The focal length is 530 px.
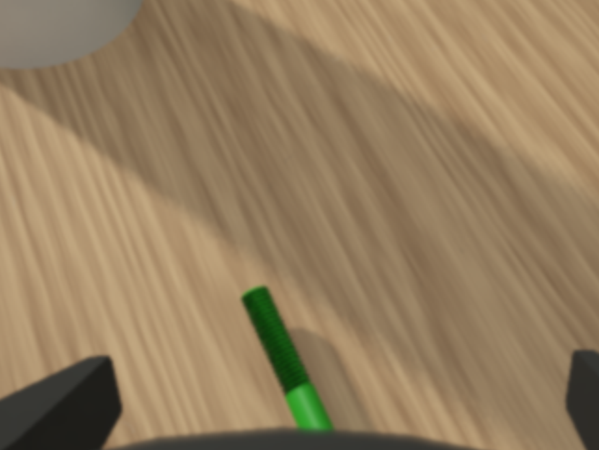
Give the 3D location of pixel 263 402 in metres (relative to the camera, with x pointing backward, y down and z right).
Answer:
(-0.135, 0.046, -0.009)

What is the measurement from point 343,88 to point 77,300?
10.4 centimetres

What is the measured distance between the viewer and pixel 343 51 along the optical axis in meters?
0.188

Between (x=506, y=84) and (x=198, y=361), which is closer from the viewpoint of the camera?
(x=198, y=361)

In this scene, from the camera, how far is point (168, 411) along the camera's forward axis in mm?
135

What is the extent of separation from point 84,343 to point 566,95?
169mm

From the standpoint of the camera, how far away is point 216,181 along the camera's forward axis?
0.165 metres

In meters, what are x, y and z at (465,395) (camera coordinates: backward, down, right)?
(-0.133, 0.045, 0.044)

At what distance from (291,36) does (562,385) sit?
14.4cm

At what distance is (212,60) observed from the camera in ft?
0.615

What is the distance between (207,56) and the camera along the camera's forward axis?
0.188m

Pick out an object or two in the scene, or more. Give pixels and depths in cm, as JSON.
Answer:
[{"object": "bolt", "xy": [285, 359], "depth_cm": 12.7}]

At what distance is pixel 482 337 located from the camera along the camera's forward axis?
5.49 inches

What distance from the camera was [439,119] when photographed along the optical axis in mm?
174

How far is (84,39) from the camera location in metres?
0.185

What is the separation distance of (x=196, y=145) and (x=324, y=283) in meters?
0.061
